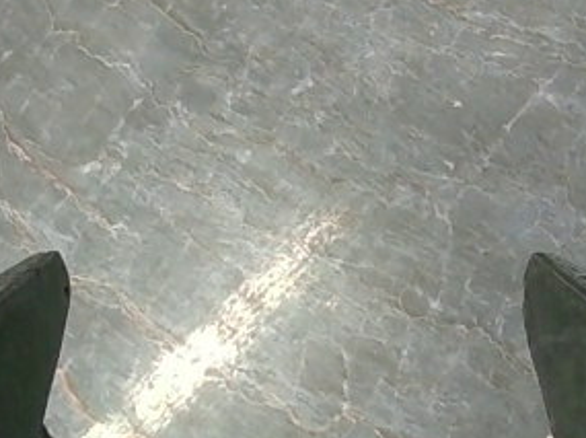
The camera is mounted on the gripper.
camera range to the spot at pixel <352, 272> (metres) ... 0.327
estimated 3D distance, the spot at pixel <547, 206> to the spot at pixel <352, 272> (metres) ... 0.081
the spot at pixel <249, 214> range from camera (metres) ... 0.342
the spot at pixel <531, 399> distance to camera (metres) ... 0.301
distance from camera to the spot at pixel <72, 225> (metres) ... 0.362
